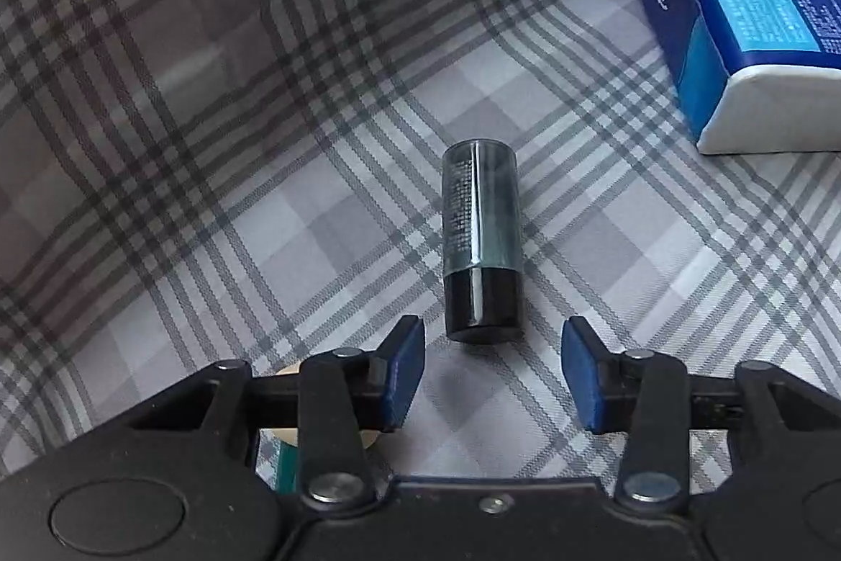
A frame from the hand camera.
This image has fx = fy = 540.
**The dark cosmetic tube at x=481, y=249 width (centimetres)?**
2.6 centimetres

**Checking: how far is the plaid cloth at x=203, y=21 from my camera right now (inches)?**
6.4 inches

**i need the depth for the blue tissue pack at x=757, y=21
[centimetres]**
18.0 centimetres

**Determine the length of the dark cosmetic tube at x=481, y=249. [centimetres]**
7.0 centimetres

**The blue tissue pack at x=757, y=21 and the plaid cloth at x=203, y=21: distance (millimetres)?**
203 millimetres

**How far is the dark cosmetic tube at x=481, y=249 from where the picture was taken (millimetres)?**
170 millimetres

